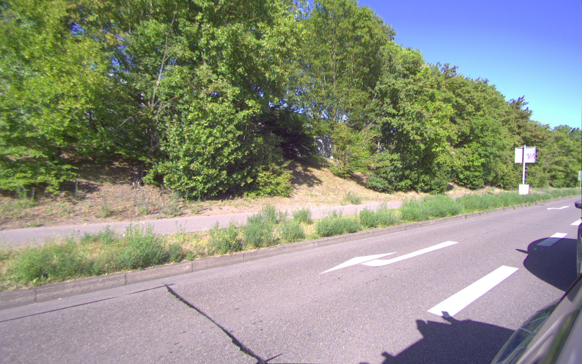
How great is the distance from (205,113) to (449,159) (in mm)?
18226

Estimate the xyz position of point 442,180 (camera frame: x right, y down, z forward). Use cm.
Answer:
(1104, 15, 2137)

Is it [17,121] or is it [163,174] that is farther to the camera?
[163,174]

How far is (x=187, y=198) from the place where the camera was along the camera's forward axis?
408 inches

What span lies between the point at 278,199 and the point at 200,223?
16.1 ft

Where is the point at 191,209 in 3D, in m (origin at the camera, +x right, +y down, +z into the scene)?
(-3.04, 0.96, 9.58)

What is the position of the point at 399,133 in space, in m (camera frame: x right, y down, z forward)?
(6.81, -2.59, 18.17)

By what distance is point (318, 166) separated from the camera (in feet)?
61.5

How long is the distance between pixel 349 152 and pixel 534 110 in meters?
31.9

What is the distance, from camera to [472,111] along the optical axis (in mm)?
27651

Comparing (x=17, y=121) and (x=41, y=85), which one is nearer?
(x=41, y=85)

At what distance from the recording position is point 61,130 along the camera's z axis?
8512mm

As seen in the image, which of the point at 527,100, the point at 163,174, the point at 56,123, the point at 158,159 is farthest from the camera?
the point at 527,100

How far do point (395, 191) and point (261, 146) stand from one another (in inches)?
399

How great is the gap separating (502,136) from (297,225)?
28.8 meters

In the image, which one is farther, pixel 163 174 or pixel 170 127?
pixel 163 174

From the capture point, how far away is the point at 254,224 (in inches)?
272

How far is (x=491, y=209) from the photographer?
14976mm

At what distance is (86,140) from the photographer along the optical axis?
8.87 metres

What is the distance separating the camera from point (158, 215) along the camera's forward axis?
869 centimetres

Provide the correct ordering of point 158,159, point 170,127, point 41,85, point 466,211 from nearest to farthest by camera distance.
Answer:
1. point 41,85
2. point 170,127
3. point 158,159
4. point 466,211

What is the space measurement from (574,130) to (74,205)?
92.2m

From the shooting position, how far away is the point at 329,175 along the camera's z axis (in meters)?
17.9
